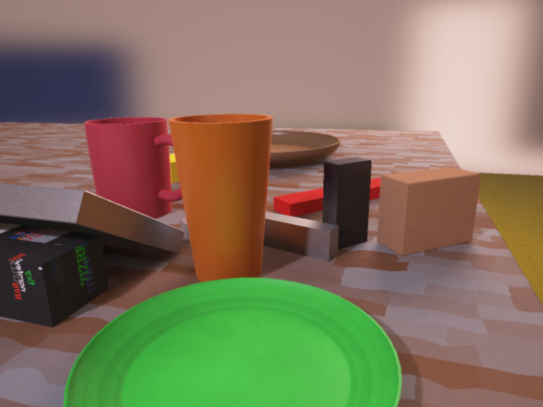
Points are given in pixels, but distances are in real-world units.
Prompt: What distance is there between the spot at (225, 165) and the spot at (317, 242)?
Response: Roughly 104 mm.

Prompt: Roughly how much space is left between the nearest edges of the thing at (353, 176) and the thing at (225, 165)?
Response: Roughly 57 mm.

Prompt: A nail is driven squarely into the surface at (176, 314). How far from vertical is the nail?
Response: Roughly 24 deg.

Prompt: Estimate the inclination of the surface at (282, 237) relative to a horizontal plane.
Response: Roughly 90 deg.

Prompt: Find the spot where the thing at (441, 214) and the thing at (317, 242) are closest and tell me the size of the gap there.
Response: Roughly 42 mm.

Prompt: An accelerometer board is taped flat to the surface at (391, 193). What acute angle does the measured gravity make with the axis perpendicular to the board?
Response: Roughly 90 deg.

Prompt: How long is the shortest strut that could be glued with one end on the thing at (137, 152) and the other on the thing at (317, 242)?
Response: Roughly 63 mm.

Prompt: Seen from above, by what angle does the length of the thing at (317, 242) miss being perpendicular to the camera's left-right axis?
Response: Roughly 56 deg.

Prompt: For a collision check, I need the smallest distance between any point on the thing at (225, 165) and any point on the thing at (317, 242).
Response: Roughly 26 mm.

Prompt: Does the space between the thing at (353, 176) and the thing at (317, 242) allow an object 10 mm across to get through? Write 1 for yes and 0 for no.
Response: 0

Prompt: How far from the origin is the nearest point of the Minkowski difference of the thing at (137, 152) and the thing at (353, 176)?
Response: Roughly 127 mm.

